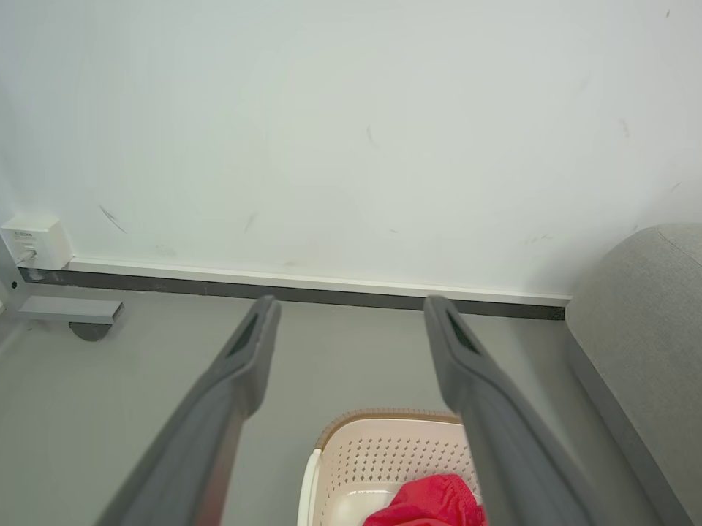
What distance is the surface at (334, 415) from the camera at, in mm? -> Approximately 592mm.
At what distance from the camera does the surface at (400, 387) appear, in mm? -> I'd say 658mm.
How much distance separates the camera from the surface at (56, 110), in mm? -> Somewhere near 568mm.
